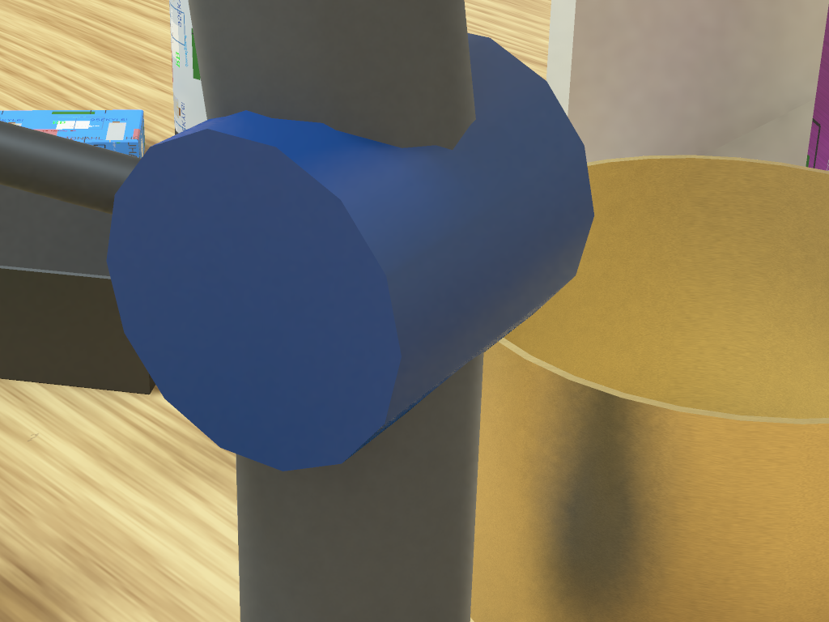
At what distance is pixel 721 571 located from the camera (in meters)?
0.516

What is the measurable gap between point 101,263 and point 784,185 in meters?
0.276

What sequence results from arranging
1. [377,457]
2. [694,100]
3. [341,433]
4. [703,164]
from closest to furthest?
[341,433] < [377,457] < [703,164] < [694,100]

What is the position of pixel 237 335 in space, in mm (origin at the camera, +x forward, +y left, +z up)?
(395, 41, -6)

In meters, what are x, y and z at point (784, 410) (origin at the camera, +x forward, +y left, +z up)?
(0.699, -0.151, -0.040)

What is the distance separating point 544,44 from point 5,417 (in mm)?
549

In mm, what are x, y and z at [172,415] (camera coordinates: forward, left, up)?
(705, 100, -43)

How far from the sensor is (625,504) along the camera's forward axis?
51.6 cm

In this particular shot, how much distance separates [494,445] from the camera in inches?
21.49

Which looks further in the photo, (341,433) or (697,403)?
(697,403)

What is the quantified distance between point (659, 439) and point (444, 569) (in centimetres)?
8.9

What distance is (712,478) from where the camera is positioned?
1.644 ft

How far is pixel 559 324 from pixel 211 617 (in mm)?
185

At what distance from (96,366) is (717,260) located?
0.259 meters

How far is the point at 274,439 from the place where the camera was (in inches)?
15.79

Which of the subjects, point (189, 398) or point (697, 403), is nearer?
point (189, 398)

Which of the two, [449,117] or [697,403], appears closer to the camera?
[449,117]

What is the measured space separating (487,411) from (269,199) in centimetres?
18.8

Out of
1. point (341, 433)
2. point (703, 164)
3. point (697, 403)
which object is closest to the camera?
point (341, 433)

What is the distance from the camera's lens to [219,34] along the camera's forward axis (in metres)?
0.382

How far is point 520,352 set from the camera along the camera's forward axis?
52.2 cm

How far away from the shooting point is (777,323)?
0.685 metres

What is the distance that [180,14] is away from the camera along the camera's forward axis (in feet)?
2.741
